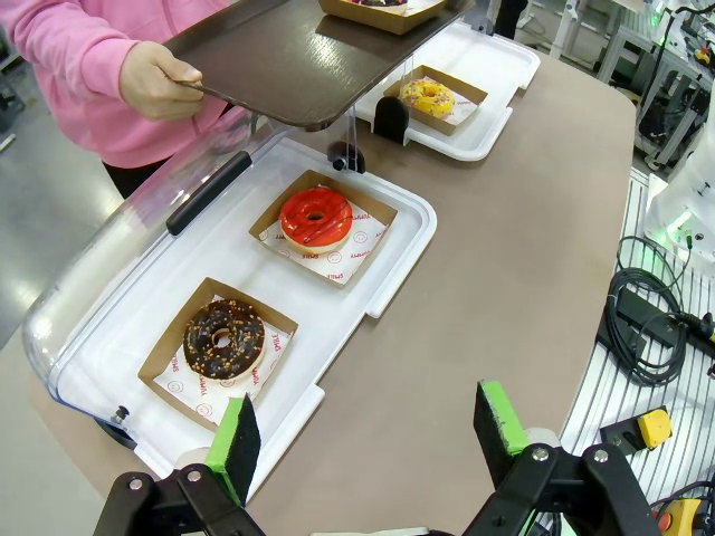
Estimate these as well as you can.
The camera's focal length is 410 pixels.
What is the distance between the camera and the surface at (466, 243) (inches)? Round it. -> 21 inches
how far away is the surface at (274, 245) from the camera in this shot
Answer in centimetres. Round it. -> 51 centimetres
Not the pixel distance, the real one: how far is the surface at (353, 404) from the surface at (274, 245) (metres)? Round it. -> 0.22 metres
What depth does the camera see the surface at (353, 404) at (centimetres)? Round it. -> 42 centimetres
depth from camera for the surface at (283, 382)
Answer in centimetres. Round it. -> 42 centimetres
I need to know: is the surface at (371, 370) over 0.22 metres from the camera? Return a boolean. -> true
